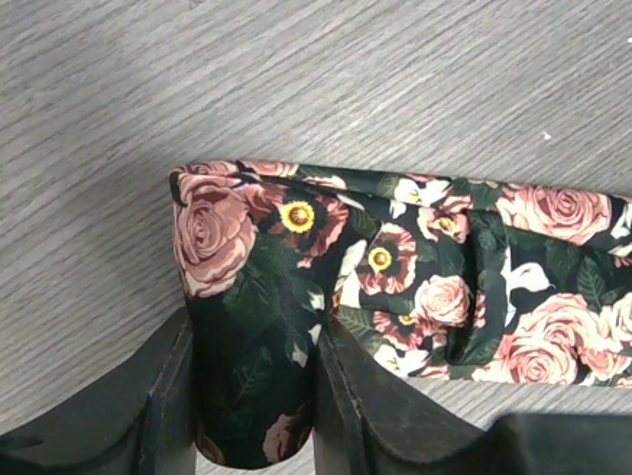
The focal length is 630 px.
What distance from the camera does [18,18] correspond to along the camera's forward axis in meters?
0.153

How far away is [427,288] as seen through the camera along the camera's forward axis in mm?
191

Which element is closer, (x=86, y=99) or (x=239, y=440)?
(x=239, y=440)

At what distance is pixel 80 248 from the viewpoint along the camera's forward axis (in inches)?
6.51

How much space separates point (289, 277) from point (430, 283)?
0.071m

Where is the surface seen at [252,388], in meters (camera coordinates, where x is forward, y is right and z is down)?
(0.127, -0.013, 0.031)

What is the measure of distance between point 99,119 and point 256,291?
0.072 meters

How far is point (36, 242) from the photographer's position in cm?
16.1

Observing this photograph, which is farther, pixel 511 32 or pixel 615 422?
pixel 511 32

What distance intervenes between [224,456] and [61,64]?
106mm

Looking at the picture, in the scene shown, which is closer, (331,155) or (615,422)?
(615,422)

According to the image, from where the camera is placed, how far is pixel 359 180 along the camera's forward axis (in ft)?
0.606

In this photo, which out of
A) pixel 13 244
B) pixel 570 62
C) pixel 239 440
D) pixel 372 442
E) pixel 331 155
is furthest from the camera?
pixel 570 62

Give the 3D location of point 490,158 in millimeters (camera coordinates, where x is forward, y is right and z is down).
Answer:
(207, 56, -25)

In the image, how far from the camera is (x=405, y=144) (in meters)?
0.196

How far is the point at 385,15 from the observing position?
187mm

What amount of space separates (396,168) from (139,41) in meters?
0.084

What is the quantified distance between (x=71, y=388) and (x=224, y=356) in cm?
6.8

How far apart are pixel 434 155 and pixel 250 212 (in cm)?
8.5

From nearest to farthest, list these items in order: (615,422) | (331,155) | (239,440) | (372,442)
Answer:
1. (615,422)
2. (372,442)
3. (239,440)
4. (331,155)

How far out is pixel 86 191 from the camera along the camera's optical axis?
0.538 ft

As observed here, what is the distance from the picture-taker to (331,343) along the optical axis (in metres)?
0.118

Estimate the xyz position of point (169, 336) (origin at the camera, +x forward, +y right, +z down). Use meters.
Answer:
(0.119, -0.029, 0.019)
